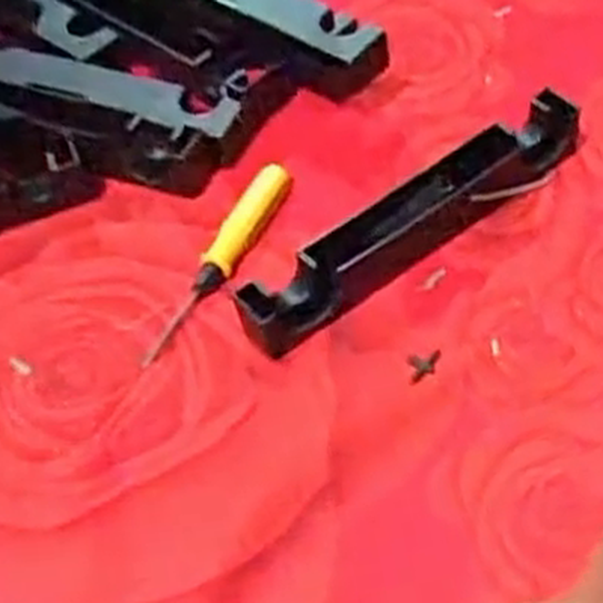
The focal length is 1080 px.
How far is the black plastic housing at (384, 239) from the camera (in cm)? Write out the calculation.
Opposite edges: (244, 330), (578, 108)
Actual span across the line of sight ~ 18.9 cm
Apparent span = sqrt((578 - 244)**2 + (330 - 108)**2) = 401 px
Depth = focal length * actual span / apparent span = 1080 * 18.9 / 401 = 50.9 cm
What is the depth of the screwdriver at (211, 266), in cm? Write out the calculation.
Opposite edges: (280, 164), (143, 367)
Actual span across the line of sight ~ 11.4 cm
Apparent span = sqrt((280 - 143)**2 + (367 - 164)**2) = 245 px
Depth = focal length * actual span / apparent span = 1080 * 11.4 / 245 = 50.3 cm
